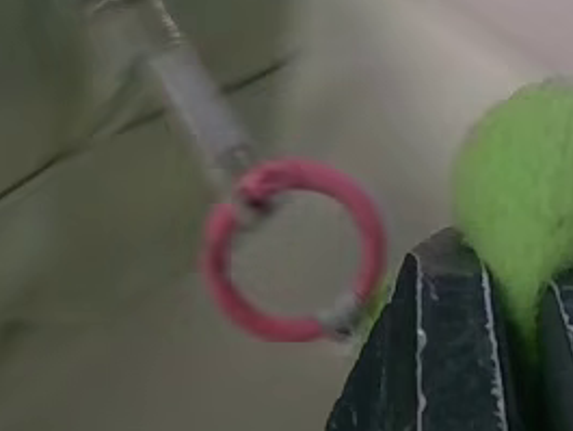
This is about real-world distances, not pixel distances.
### Measure how far point [465, 390] and point [483, 369] are from each other.
0.3 cm

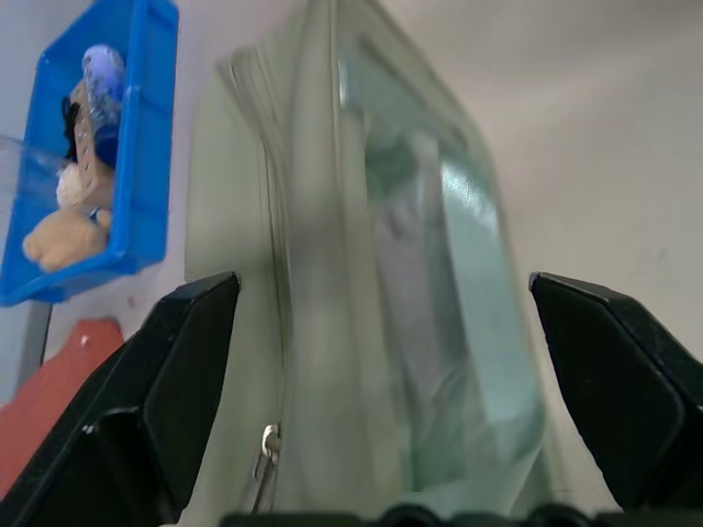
### Measure how far point [565, 372] and point [164, 268] are from each other.
(A) 40.8 cm (B) 21.0 cm
(A)

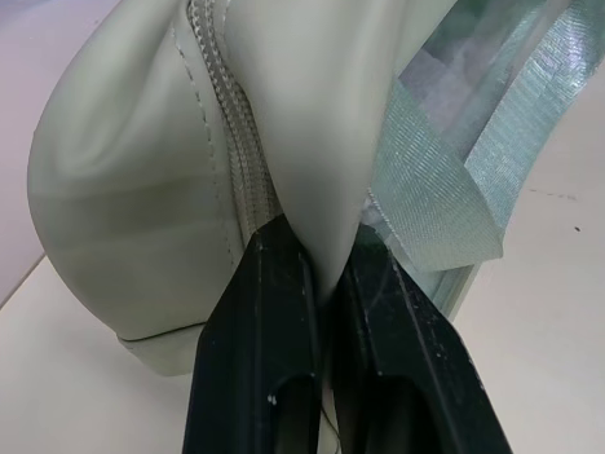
### Measure how far point [371, 14] and point [335, 246] are from each other.
(A) 3.7 cm (B) 7.9 cm (C) 1.7 cm (D) 16.9 cm
(A)

